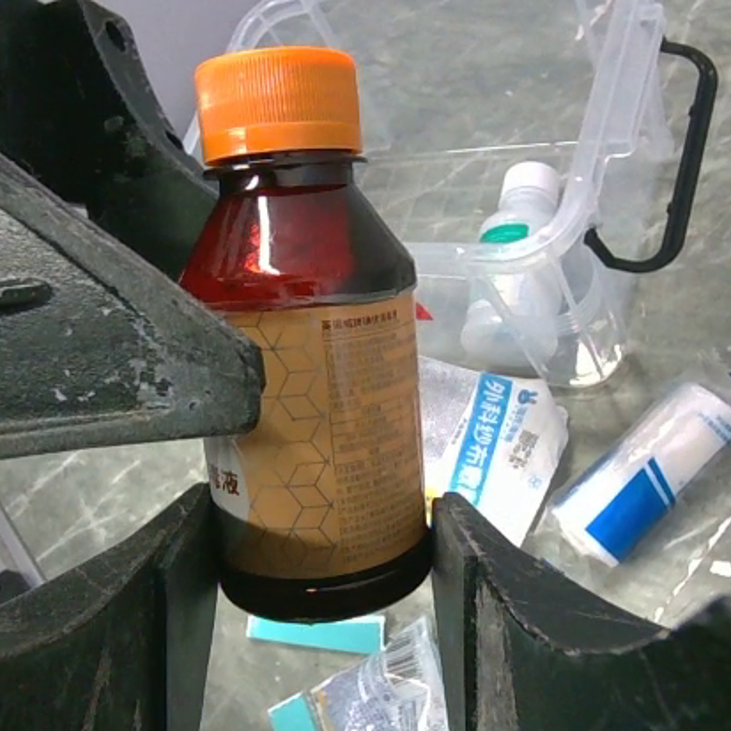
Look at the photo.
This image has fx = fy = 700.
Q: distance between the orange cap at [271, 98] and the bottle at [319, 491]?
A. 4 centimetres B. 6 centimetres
B
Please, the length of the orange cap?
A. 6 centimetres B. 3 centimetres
B
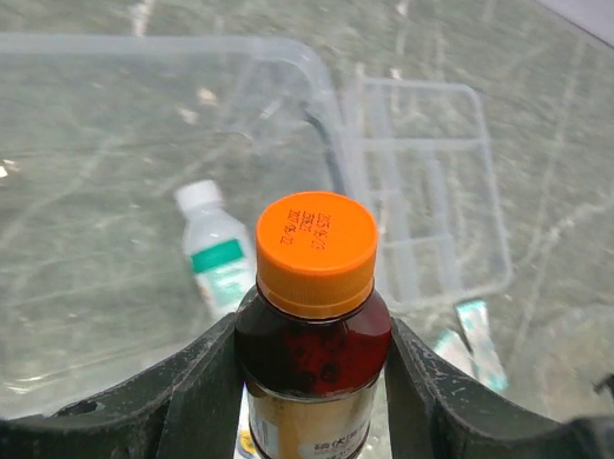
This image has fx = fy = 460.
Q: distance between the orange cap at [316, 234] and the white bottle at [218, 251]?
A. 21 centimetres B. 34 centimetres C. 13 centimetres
A
